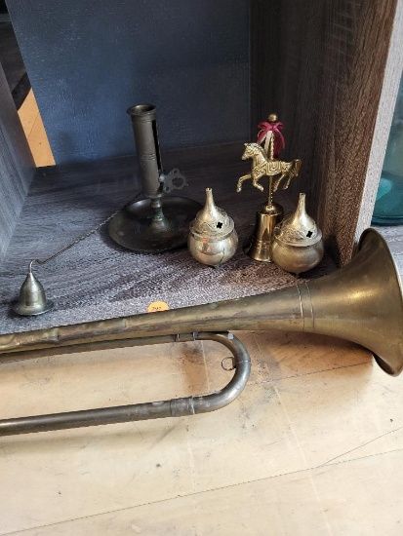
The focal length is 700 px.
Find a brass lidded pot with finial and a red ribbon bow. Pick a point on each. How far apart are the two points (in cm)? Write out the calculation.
Brass lidded pot with finial: at (297, 242), depth ≈ 71.2 cm
Red ribbon bow: at (275, 131), depth ≈ 70.9 cm
Offset in the image plane ≈ 11.4 cm
Depth offset = 71.2 − 70.9 = 0.3 cm
Distance = √(offset in the image plane² + depth offset²) = √(11.4² + 0.3²) = 11.4 cm
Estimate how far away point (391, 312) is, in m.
0.64
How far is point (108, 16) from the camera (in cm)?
90.8
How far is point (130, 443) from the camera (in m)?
0.64
